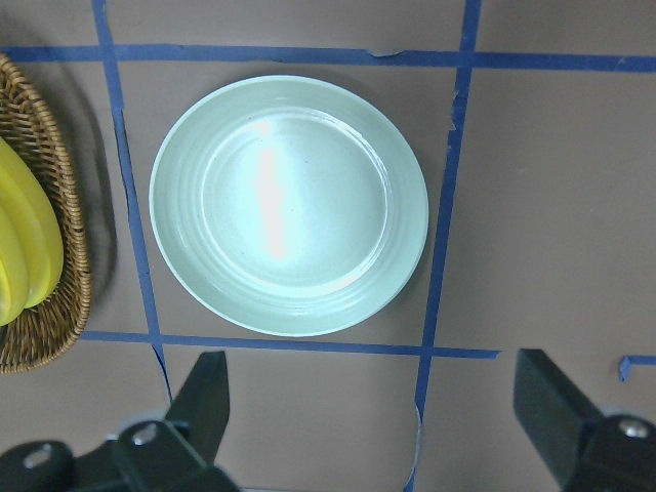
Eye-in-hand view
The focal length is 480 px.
**How far does the camera sit from the plate seen at x=290, y=200 in centimetres? A rough figure will do. Digits only.**
35

**Quick check: width of the plate seen at x=290, y=200 in centimetres? A rough figure will do. Digits only.**
20

